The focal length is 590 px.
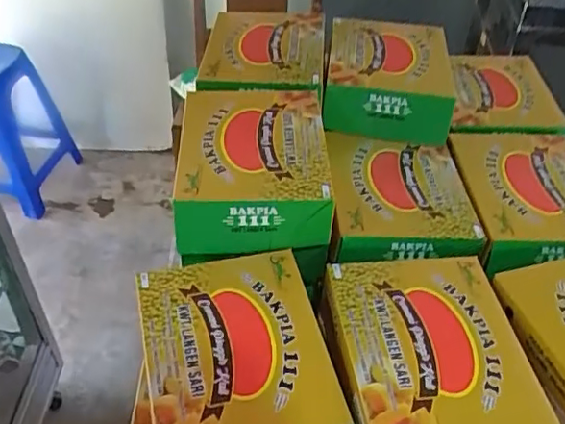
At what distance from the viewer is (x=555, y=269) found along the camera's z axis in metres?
0.465

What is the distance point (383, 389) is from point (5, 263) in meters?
0.996

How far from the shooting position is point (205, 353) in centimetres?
40.8

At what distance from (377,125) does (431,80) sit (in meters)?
0.096

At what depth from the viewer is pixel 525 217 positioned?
0.511 meters

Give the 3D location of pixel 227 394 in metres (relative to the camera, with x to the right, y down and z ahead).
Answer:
(-0.036, 0.120, 0.386)

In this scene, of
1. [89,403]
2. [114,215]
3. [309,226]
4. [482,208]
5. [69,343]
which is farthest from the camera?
[114,215]

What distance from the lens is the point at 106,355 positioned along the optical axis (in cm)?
144.4

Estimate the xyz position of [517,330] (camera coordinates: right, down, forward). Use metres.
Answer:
(0.175, 0.088, 0.441)

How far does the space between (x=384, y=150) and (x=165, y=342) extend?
0.284m

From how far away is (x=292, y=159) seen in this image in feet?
1.556

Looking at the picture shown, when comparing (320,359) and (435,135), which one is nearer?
(320,359)

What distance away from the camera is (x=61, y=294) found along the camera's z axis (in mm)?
1564

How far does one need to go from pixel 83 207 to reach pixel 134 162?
26.1 centimetres

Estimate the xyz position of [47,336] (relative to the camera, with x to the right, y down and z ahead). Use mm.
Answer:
(-525, 277, 1307)

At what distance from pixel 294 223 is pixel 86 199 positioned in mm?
1553

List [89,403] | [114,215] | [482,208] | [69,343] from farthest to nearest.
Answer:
1. [114,215]
2. [69,343]
3. [89,403]
4. [482,208]

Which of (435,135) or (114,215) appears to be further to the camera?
(114,215)

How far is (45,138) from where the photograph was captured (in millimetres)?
1901

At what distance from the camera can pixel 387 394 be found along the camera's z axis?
382 mm

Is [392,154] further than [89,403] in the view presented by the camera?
No

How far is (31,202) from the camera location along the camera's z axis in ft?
6.133

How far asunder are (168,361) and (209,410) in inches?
1.86
